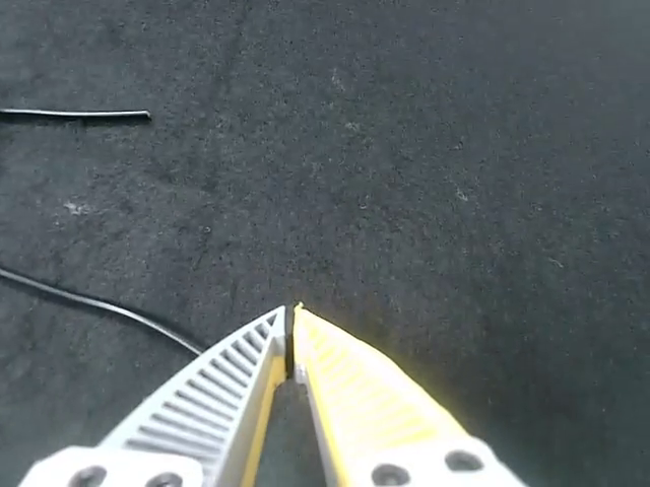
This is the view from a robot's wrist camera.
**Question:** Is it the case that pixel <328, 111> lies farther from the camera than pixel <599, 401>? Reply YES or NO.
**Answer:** YES

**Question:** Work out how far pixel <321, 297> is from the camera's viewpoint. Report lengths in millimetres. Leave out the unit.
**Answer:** 185

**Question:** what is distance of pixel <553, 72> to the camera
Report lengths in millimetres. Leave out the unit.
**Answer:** 263

